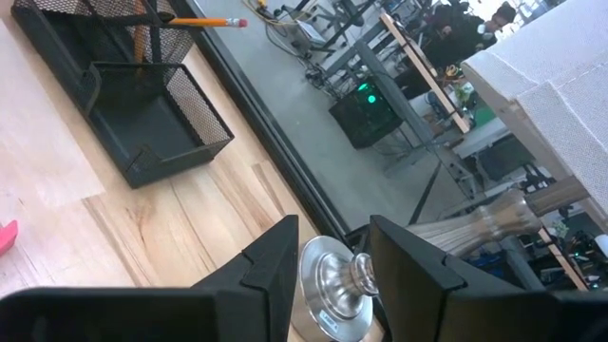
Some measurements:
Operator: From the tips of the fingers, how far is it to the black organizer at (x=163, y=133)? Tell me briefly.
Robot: 290 mm.
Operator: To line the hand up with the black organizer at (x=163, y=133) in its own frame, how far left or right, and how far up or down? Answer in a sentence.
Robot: Move the gripper 167 mm to the left and 23 mm down.
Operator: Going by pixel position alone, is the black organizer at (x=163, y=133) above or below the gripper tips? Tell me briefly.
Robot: The black organizer at (x=163, y=133) appears above the gripper tips in the image.
